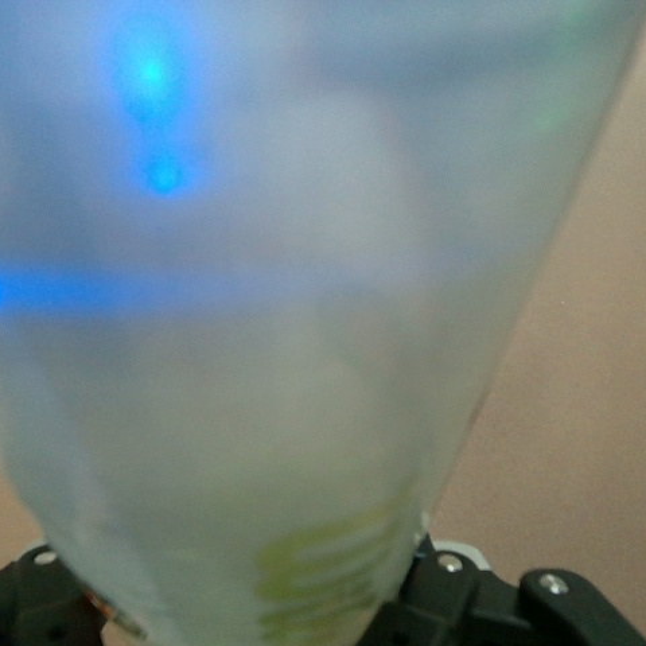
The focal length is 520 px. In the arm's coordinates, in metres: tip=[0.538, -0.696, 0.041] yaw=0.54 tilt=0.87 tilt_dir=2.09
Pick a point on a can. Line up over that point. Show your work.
Can: at (264, 338)
Where the gripper would land: (262, 525)
Offset right in the image ≈ 0.000 m
Offset up in the image ≈ 0.052 m
Image right, in the arm's axes = (cos(yaw), sin(yaw)) = (cos(0.54), sin(0.54)) = (0.858, 0.514)
Image up, in the arm's axes = (-sin(yaw), cos(yaw)) = (-0.514, 0.858)
Move = offset right × image right + offset up × image up = 0.000 × (0.858, 0.514) + 0.052 × (-0.514, 0.858) = (-0.027, 0.045) m
New position = tip + move = (0.538, -0.696) + (-0.027, 0.045) = (0.511, -0.651) m
Length of the move = √((-0.027)² + 0.045²) = 0.052 m
Lined up already (within 0.02 m)? 0.052 ≥ 0.02, so no
